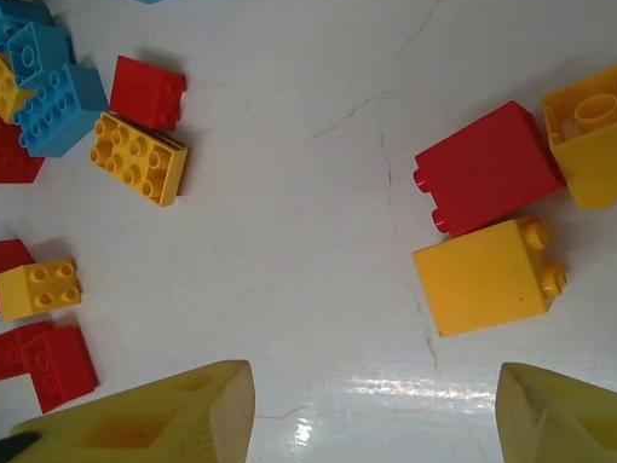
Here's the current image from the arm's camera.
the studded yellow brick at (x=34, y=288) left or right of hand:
Left.
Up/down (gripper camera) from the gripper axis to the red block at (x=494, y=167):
Up.
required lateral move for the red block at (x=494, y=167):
Right.
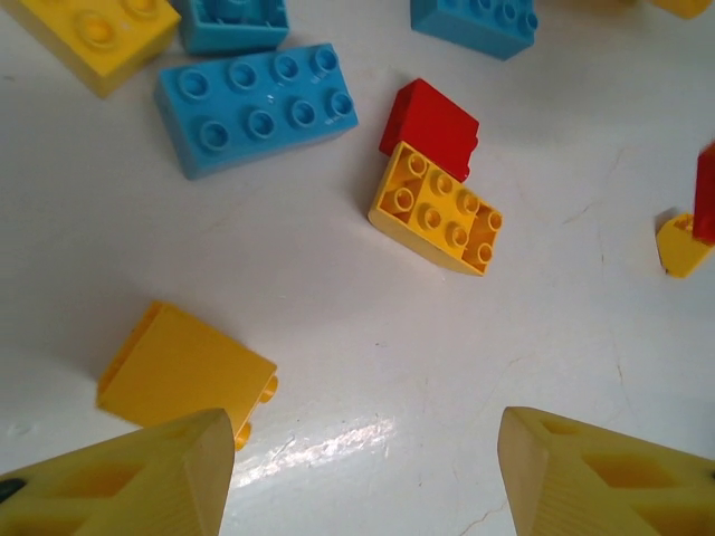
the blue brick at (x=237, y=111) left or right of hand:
Left.
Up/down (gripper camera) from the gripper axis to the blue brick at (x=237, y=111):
Up.
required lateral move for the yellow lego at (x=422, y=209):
Right.
